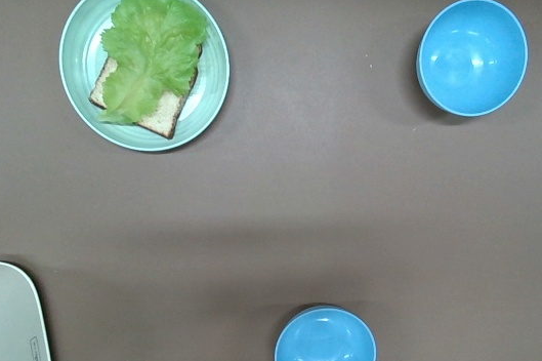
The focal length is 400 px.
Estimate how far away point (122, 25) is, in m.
0.464
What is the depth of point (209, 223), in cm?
53.3
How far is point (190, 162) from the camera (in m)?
0.519
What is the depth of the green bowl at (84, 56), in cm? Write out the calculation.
Actual size ≈ 19.9 cm
Opposite edges: (66, 25), (221, 103)
Apparent size = √((221 − 66)² + (103 − 25)²) = 174 px
Distance = focal length × actual size ÷ apparent size = 400 × 19.9 ÷ 174 = 45.7 cm
